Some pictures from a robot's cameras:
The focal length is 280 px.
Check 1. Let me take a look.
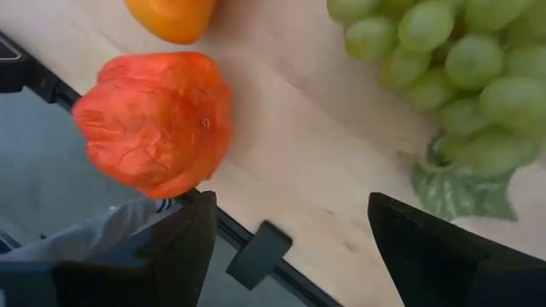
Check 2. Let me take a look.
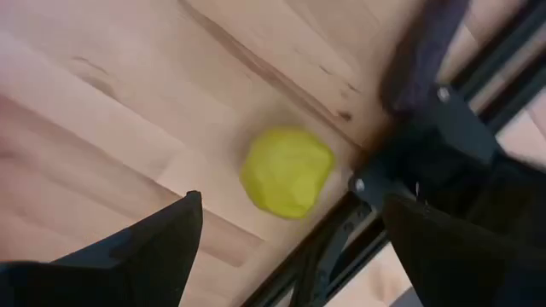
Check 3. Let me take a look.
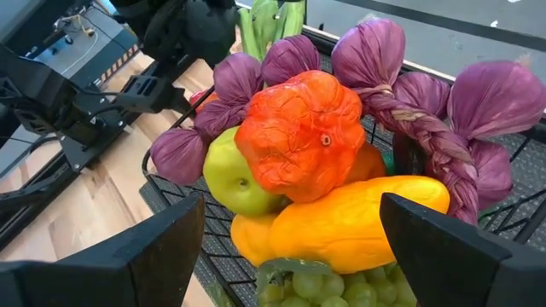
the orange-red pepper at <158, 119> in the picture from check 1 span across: 8 cm
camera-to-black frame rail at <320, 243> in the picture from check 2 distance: 29 cm
